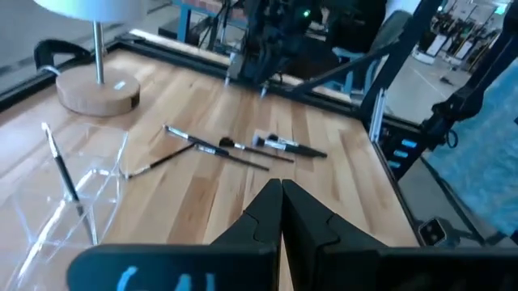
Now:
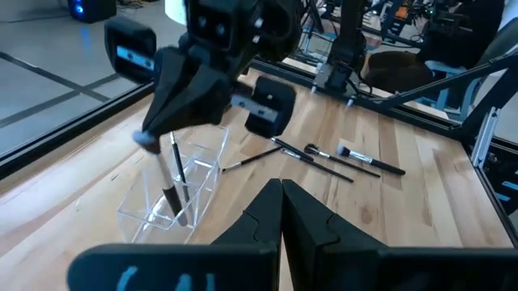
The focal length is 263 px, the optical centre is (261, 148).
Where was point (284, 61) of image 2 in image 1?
[195, 53]
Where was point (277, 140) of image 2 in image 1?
[189, 137]
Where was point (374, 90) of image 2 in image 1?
[284, 78]
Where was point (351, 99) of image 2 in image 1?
[264, 88]
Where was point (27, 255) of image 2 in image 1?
out of view
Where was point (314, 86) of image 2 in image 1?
[227, 77]
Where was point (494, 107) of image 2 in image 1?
[382, 88]
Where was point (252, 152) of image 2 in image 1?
[163, 153]
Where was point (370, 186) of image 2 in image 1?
[285, 172]
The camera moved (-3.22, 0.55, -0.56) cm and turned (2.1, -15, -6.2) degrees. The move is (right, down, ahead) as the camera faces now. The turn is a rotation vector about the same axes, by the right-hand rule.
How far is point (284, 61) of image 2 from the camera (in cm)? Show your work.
Same point in image 1: (195, 53)
Lens distortion: small
Corrected for the turn = (195, 53) rotated by (-2.1, 15, 6.2) degrees = (275, 63)
Shift in x = 275 - 284 = -9 px, too small to triangulate
Depth ≈ 84.7 cm
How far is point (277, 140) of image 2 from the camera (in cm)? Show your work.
Same point in image 1: (189, 137)
Lens distortion: small
Corrected for the turn = (189, 137) rotated by (-2.1, 15, 6.2) degrees = (261, 143)
Shift in x = 261 - 277 = -16 px
Pixels from centre = 261 - 261 = 0 px
Depth = (focal length × move right - pixels from centre × move ahead) / shift = (263 × (-3.22) - 0 × (-0.56)) / (-16) = (-846.86 - 0) / (-16) = -846.86 / (-16) = 52.9 cm
